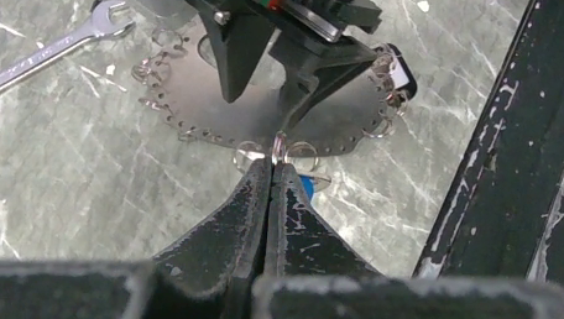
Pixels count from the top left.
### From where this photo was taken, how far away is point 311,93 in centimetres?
31.3 centimeters

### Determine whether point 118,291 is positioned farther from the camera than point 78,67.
nope

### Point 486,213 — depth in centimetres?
35.5 centimeters

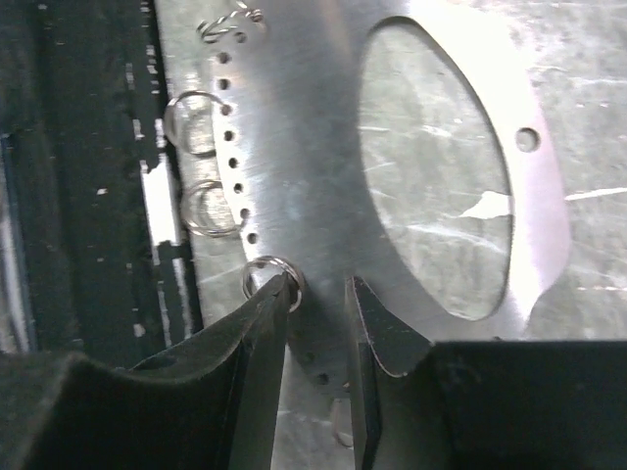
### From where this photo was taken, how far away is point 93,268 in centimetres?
16.3 centimeters

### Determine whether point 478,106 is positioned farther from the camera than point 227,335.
yep

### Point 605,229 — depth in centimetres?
15.1 centimeters

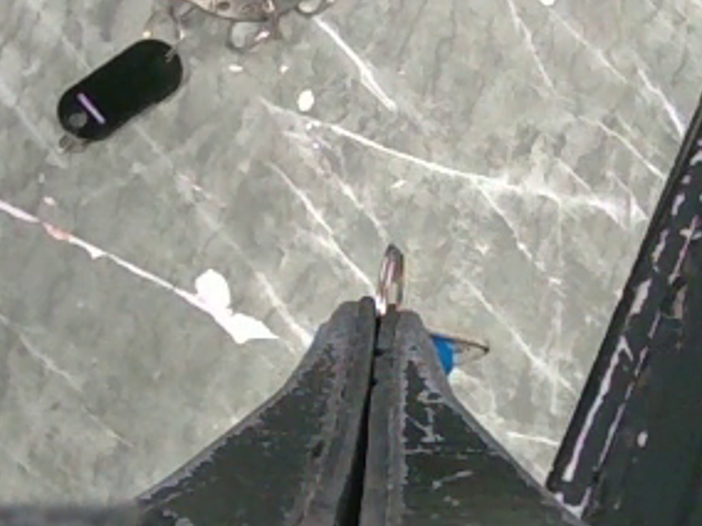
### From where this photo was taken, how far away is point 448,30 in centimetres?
40.6 centimeters

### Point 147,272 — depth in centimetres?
36.9 centimeters

